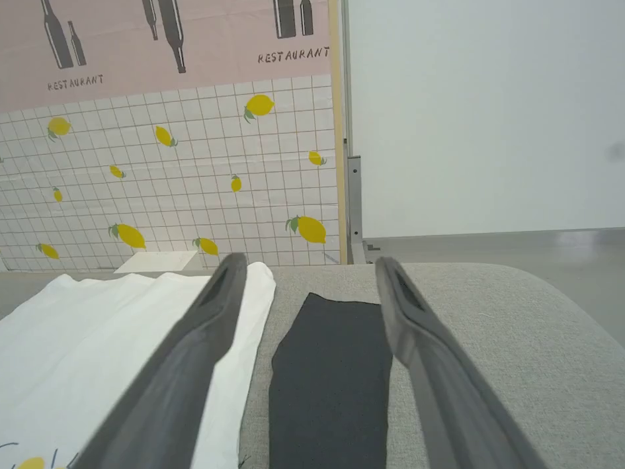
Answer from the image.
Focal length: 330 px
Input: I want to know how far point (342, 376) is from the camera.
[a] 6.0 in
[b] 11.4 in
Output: b
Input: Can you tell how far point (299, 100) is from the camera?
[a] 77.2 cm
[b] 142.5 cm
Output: a
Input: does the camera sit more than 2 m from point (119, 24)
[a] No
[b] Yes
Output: a
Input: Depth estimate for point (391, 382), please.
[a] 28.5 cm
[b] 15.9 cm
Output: a
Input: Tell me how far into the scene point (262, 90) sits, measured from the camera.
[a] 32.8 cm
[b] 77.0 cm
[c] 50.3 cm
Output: b
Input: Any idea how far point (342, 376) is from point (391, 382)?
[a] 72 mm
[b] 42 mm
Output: b
